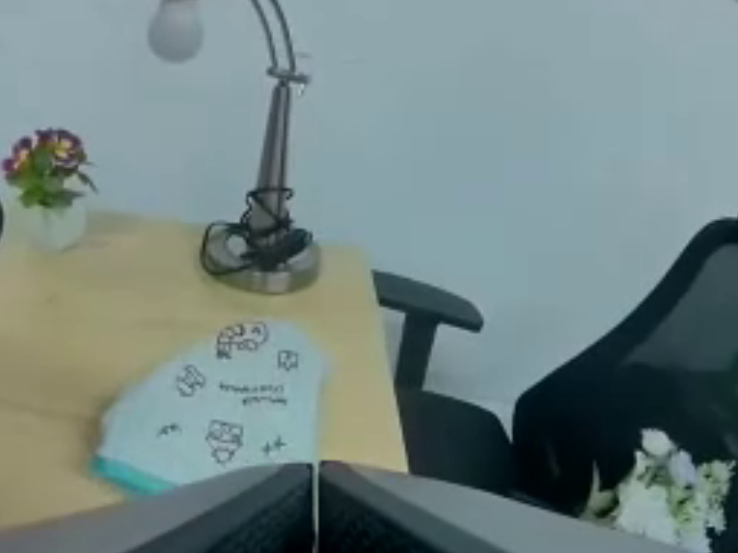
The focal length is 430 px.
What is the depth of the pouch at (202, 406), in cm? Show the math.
Actual size ≈ 15.7 cm
Edges: (100, 428), (324, 382)
Size in the image = √((324 - 100)² + (428 - 382)²) = 229 px
Distance = focal length × actual size / size in the image = 430 × 15.7 / 229 = 29.5 cm
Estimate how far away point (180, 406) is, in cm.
27.9
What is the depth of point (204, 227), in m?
0.661
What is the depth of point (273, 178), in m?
0.516
